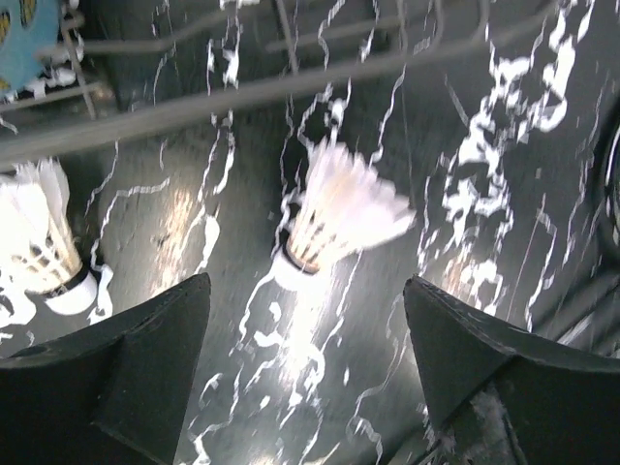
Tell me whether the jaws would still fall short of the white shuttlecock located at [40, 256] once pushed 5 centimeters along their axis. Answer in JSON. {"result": false}
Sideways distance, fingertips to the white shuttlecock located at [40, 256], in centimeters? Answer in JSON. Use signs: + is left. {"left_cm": 14.0}
